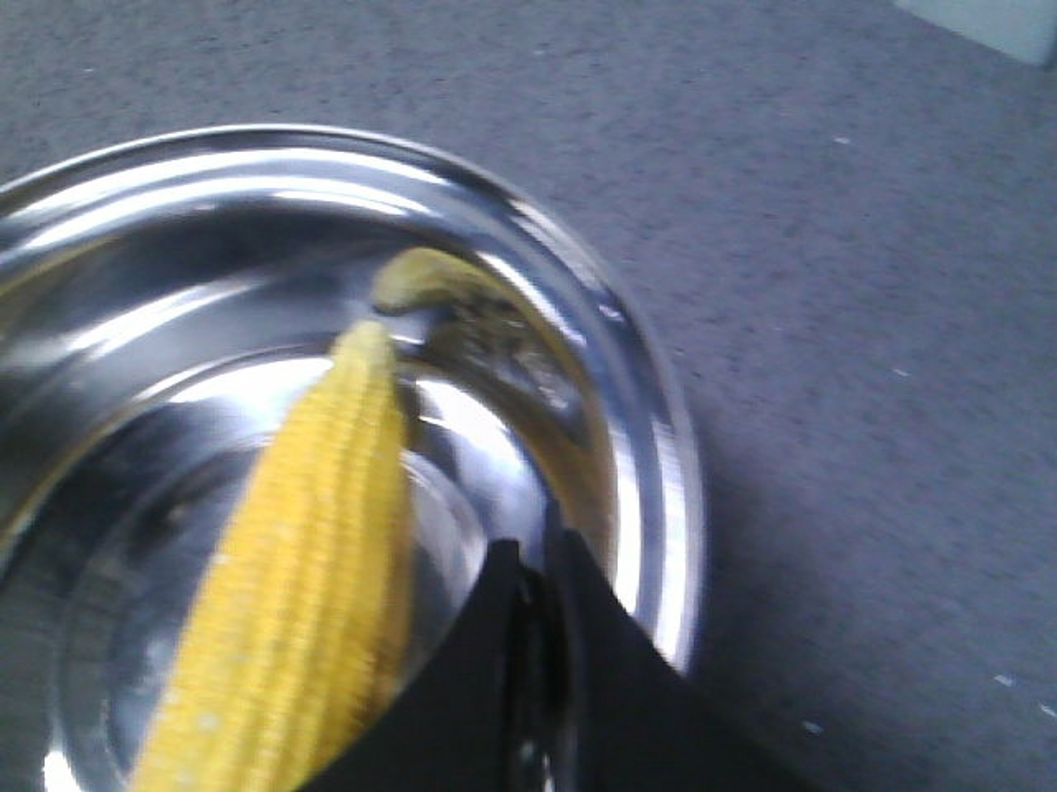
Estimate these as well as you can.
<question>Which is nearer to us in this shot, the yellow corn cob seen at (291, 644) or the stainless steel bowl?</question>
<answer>the yellow corn cob</answer>
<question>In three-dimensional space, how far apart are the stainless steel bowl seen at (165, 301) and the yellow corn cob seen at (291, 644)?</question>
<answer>11.7 cm</answer>
